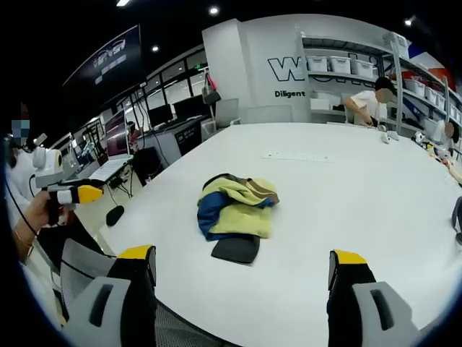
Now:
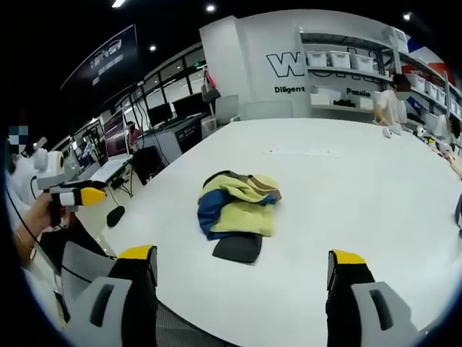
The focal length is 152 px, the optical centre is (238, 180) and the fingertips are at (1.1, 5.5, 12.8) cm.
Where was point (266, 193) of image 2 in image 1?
[264, 196]
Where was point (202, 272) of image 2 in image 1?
[201, 272]
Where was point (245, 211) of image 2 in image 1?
[243, 213]
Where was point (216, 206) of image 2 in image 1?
[215, 208]
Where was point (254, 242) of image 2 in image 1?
[252, 243]
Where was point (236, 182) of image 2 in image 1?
[235, 185]
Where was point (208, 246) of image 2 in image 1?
[207, 247]
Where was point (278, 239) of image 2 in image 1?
[275, 241]
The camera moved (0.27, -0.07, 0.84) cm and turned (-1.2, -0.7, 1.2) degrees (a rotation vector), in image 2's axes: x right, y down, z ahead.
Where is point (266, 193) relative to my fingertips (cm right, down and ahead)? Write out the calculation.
In image 1: (264, 196)
Lens distortion: small
With the camera's turn undone = (264, 196) rotated by (1.2, 0.7, -1.2) degrees = (266, 192)
Parallax in y = 192 − 193 = -1 px, too small to triangulate
Depth by eye ≈ 32.8 cm
Right of the camera ≈ 5.9 cm
Down from the camera ≈ 2.7 cm
Offset = (right, down, depth) − fingertips = (5.9, 2.7, 32.8) − (1.1, 5.5, 12.8) = (4.8, -2.8, 20.0) cm
If I closed now, would that point be between the fingertips? no
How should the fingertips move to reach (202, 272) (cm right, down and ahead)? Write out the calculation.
In image 1: (201, 272)
Lens distortion: too large to triangulate
Depth by eye ≈ 24.0 cm
Right of the camera ≈ -6.7 cm
Down from the camera ≈ 17.0 cm
Offset = (right, down, depth) − fingertips = (-6.7, 17.0, 24.0) − (1.1, 5.5, 12.8) = (-7.8, 11.5, 11.2) cm
If I closed now, would that point be between the fingertips? no
